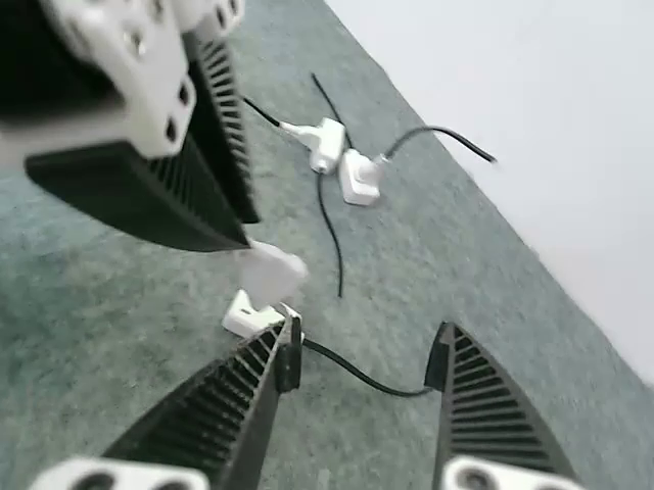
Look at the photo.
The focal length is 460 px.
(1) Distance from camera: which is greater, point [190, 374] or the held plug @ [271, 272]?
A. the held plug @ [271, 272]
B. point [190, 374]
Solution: B.
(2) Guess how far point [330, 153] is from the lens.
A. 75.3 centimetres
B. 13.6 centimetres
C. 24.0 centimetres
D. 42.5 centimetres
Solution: D.
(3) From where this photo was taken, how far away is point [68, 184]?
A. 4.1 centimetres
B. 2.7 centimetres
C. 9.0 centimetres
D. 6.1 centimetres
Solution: C.
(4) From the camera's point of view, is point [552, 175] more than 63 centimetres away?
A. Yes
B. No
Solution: B.
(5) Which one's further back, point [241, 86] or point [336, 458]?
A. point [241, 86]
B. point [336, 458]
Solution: A.
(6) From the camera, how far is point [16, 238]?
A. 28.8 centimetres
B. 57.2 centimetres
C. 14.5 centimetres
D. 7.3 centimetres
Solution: A.
